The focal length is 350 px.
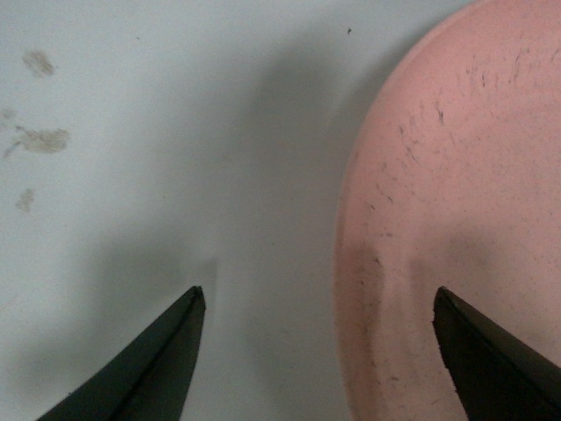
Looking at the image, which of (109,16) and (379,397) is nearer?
(379,397)

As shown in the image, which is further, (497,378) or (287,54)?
(287,54)

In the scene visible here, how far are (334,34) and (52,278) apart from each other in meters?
0.138

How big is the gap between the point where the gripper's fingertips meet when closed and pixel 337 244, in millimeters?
15

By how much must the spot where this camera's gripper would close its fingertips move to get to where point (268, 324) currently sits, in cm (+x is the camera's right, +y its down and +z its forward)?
(-1.3, 1.4, 1.3)

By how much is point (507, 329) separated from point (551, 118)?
8.7 centimetres

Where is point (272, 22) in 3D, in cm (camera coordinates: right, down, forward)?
(-0.3, -7.9, 14.2)

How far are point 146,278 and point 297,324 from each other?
0.170ft

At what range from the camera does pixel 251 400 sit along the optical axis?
109mm

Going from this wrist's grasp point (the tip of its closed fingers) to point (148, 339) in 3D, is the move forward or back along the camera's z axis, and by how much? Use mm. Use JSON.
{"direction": "back", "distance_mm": 26}

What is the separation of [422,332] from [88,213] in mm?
117

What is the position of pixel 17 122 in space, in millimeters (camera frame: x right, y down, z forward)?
(-92, -33, 121)

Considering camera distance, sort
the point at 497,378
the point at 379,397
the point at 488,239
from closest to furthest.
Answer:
1. the point at 497,378
2. the point at 379,397
3. the point at 488,239

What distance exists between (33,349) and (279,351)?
0.247 feet

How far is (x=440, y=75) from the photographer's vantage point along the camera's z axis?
119 mm

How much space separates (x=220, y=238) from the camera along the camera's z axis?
0.392 ft

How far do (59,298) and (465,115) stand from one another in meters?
0.155

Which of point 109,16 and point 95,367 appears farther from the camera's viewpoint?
point 109,16

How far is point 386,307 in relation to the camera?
0.363 feet

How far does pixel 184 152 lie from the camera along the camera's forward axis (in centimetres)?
12.5

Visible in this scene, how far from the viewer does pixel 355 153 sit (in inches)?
4.13

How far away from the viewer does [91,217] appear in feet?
0.382

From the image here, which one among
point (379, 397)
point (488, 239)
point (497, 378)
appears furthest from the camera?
point (488, 239)

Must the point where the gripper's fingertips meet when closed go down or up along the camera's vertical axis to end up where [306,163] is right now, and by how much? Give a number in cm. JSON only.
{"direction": "up", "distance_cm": 4.0}

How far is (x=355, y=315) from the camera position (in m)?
0.105

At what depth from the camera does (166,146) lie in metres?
0.125

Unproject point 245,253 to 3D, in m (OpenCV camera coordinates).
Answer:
(-0.012, 0.013, 0.119)
